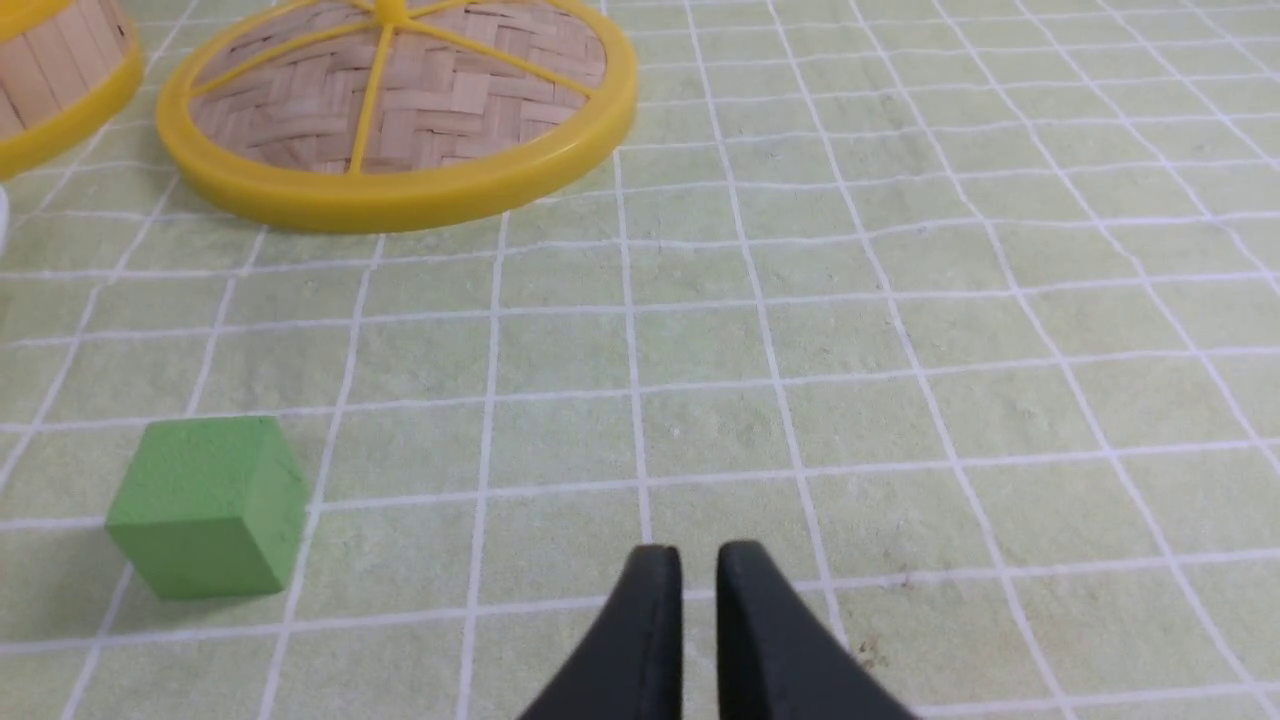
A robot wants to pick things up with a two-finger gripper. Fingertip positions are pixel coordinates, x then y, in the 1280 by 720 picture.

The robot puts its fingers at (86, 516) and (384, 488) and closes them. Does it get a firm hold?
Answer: Yes

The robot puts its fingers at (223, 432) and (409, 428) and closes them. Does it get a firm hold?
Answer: No

